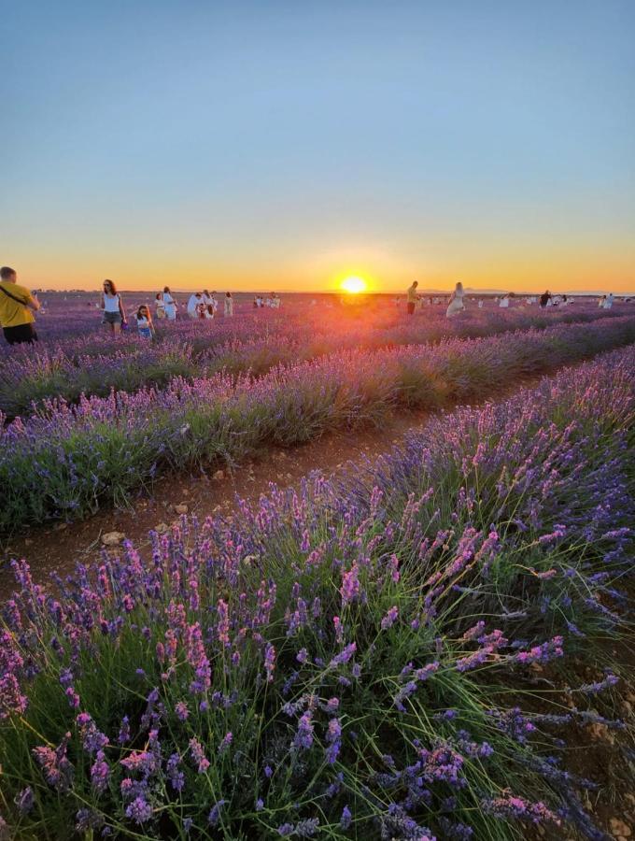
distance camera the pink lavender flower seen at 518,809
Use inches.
16.8 inches
